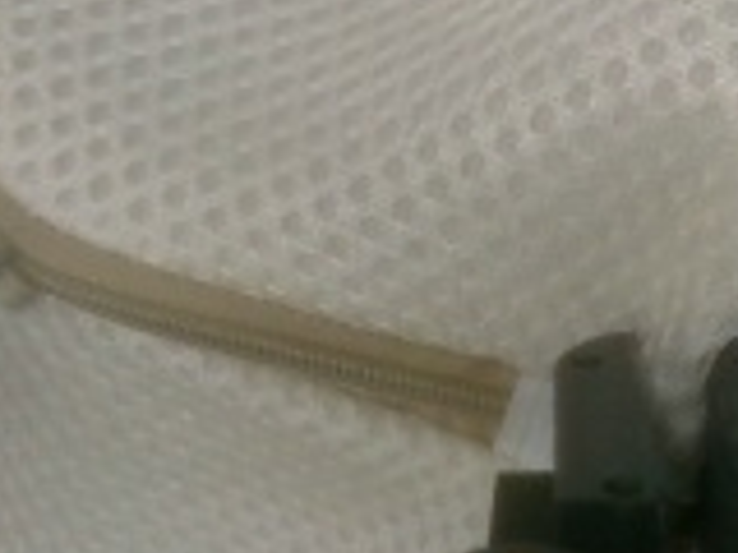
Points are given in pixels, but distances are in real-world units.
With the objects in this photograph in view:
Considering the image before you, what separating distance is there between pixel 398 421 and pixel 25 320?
4.7cm

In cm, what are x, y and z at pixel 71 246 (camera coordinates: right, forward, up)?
(-3.1, 11.8, 0.3)

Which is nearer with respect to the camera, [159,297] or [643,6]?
[643,6]

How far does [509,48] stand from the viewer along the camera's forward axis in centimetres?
9.9

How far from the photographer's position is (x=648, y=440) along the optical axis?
0.258ft

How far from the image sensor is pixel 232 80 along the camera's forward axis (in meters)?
0.115

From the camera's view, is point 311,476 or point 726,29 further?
point 311,476

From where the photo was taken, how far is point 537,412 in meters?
0.103

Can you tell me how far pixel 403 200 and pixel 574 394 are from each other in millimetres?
26

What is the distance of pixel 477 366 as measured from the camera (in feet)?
0.343

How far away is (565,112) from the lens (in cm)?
9.3

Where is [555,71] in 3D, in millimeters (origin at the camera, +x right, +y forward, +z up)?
(18, 95, 19)

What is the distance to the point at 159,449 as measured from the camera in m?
0.127

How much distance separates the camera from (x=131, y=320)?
11.7cm

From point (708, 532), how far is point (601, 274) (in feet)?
0.087

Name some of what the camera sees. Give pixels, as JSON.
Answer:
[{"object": "mesh bag", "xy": [362, 48]}]

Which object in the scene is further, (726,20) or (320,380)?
(320,380)
